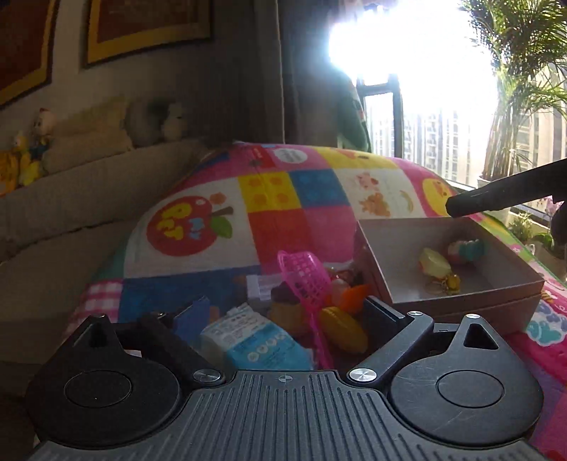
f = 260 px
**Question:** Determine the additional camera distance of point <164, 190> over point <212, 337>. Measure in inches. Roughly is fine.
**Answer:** 31 inches

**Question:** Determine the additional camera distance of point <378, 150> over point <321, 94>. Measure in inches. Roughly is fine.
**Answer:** 76 inches

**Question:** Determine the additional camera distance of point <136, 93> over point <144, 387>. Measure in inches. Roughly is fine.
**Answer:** 38 inches

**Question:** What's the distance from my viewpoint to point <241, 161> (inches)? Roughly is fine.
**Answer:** 21 inches

